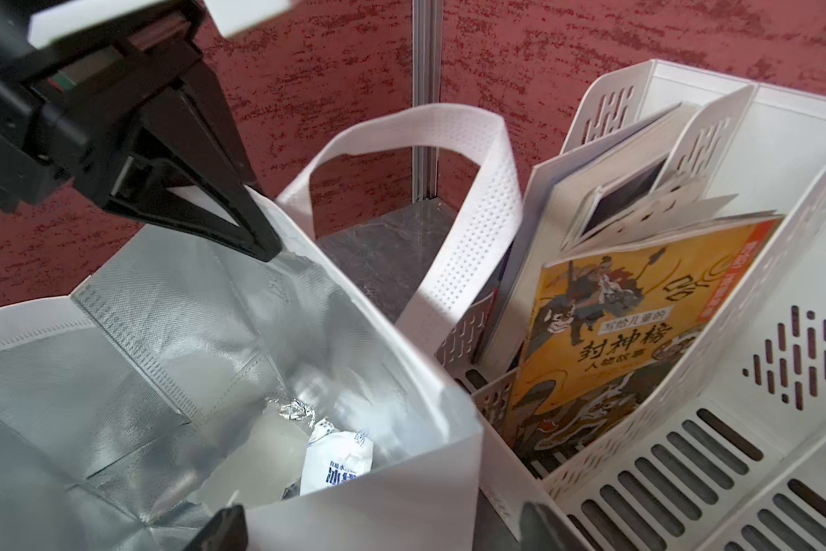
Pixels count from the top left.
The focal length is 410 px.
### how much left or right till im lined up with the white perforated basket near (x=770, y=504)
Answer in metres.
Right by 0.334 m.

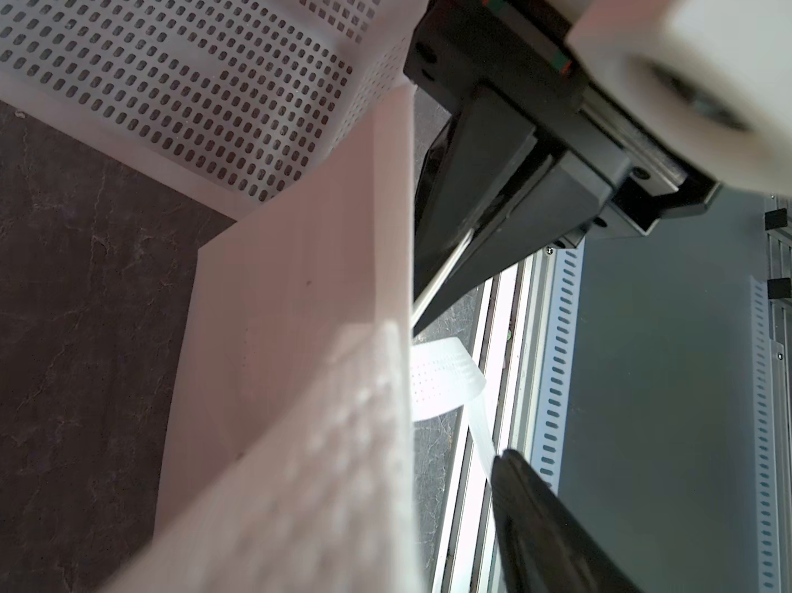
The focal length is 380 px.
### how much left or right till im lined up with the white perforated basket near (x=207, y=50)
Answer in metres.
Left by 0.155 m.

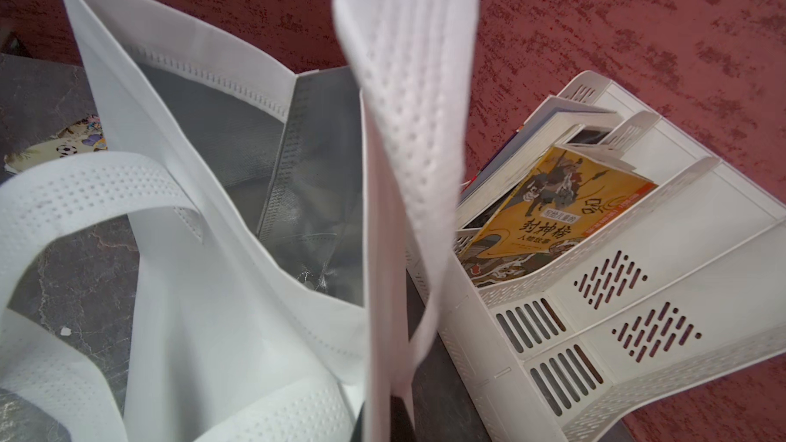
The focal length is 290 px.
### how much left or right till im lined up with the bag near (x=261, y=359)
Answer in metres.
Left by 0.045 m.

